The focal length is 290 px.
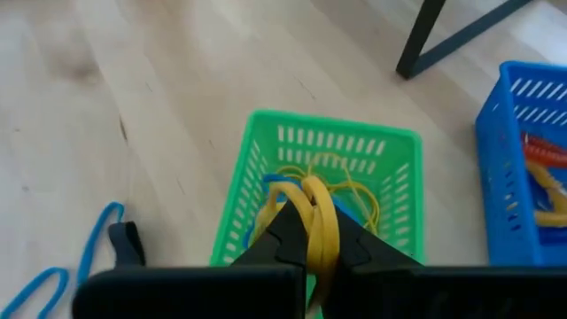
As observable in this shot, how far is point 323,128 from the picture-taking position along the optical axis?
19.7 centimetres

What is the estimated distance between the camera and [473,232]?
8.45 inches

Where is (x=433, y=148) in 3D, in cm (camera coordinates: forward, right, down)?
(24.5, 12.9, -0.9)

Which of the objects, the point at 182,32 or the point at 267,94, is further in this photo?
the point at 182,32

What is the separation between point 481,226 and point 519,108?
0.103 meters

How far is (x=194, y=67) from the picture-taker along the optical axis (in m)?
0.290

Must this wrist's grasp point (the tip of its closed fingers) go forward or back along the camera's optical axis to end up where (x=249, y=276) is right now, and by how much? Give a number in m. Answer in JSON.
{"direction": "back", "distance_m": 0.075}

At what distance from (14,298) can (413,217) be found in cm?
27.7

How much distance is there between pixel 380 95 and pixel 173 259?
0.226 metres

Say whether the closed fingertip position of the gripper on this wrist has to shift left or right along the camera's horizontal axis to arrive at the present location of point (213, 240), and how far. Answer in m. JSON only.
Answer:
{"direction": "left", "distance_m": 0.062}

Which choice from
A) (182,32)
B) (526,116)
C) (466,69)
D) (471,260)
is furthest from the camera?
(182,32)

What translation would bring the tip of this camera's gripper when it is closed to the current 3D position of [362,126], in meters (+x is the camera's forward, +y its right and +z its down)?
(0.082, 0.043, -0.040)

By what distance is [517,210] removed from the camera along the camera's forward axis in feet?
0.572

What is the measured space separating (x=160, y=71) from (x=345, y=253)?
285 mm

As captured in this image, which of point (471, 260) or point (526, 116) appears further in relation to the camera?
point (526, 116)

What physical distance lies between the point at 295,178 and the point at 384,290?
7.14 inches

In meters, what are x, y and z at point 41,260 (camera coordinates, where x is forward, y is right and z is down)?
(0.215, -0.182, 0.077)

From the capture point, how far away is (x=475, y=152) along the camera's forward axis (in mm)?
243

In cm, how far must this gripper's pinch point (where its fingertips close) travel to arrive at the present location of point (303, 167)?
12.4

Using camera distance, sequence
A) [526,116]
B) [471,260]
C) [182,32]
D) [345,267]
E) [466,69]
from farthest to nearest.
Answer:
1. [182,32]
2. [466,69]
3. [526,116]
4. [471,260]
5. [345,267]

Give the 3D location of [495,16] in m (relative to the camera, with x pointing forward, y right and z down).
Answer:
(0.306, 0.229, -0.152)

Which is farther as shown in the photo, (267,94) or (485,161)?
(267,94)

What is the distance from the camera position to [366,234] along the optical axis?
0.073 metres

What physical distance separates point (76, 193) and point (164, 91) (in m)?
0.117

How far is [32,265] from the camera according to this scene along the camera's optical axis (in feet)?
0.701

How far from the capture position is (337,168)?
8.96 inches

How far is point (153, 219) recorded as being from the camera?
22.6 cm
